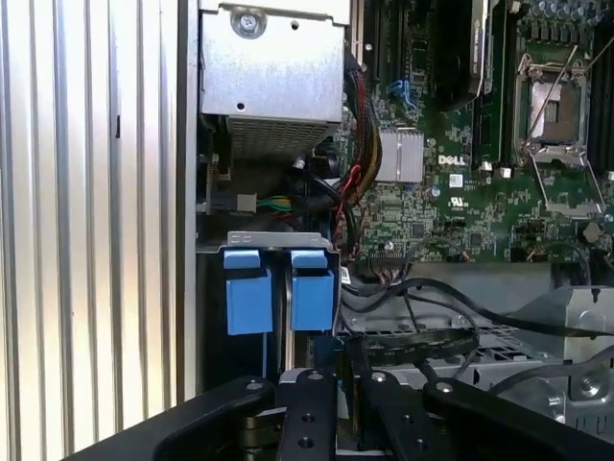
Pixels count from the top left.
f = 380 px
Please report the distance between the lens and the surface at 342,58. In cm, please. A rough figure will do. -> Approx. 17 centimeters.
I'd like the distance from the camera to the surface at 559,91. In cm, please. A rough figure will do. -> Approx. 35 centimeters.
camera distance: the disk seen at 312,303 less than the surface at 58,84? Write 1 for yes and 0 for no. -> 1
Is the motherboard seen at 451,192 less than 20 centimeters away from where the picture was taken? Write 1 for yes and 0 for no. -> 0
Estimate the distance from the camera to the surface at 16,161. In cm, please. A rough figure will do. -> Approx. 28 centimeters.
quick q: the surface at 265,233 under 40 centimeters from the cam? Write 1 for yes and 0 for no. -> 1
